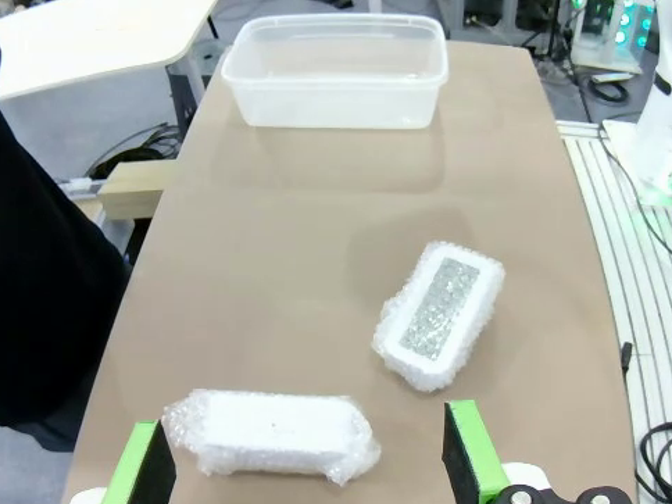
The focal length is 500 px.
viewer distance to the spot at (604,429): 45.7 centimeters.
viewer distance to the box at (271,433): 40.3 centimeters.
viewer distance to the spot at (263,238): 63.5 centimeters.
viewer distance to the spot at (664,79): 70.5 centimeters.
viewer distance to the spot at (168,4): 115.7 centimeters.
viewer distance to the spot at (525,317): 54.6 centimeters.
